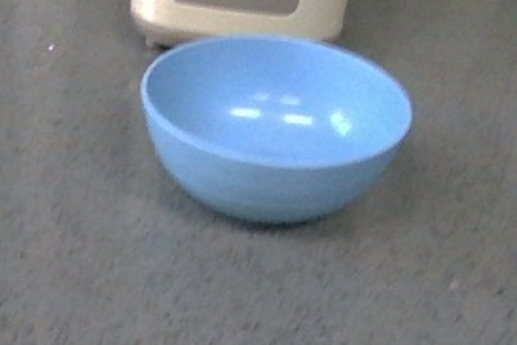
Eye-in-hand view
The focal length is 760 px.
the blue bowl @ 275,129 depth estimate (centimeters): 43
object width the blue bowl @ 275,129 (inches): 5
